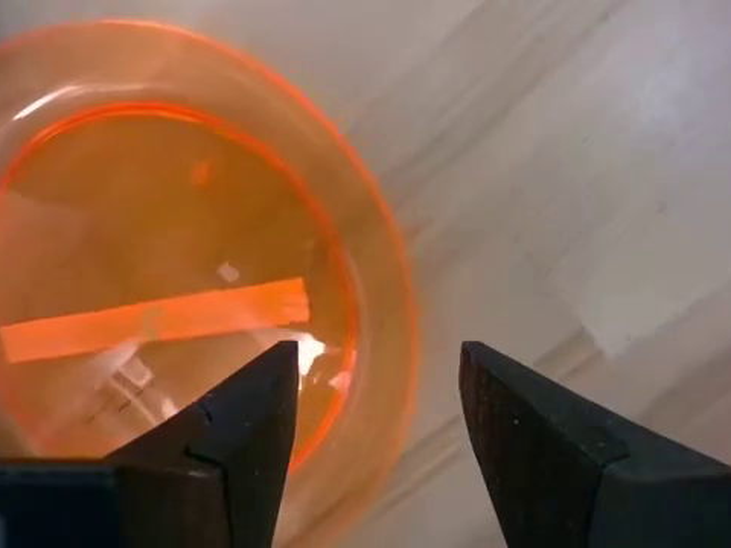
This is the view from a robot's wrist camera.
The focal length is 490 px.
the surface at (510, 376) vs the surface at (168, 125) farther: surface at (168, 125)
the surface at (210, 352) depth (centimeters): 13
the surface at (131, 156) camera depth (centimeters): 13
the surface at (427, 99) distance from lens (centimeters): 12
